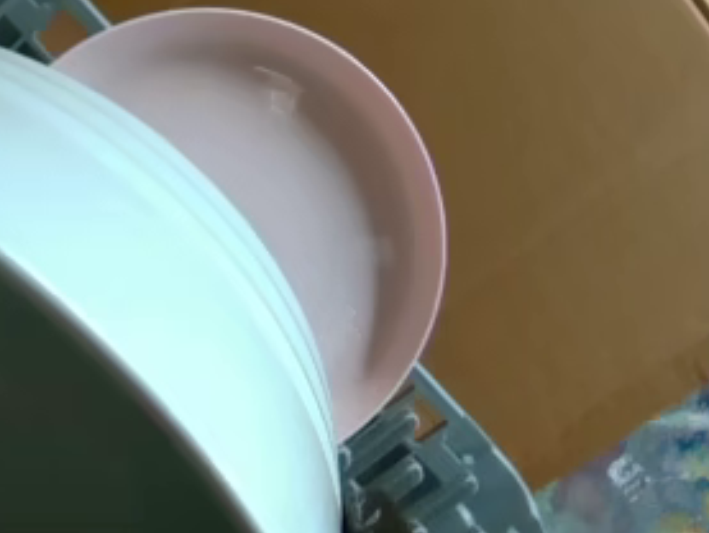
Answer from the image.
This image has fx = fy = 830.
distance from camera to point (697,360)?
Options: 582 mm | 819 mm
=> 819 mm
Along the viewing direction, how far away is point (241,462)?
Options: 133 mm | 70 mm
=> 70 mm
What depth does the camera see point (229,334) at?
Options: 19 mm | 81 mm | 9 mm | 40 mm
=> 81 mm
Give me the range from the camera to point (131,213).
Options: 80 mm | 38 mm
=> 80 mm
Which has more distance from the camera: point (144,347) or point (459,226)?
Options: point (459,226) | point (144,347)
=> point (459,226)
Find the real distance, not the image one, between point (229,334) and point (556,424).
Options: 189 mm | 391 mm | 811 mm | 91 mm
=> 811 mm
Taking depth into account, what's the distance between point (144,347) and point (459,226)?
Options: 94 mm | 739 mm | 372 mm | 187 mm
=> 739 mm
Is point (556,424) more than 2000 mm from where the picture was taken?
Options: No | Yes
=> No
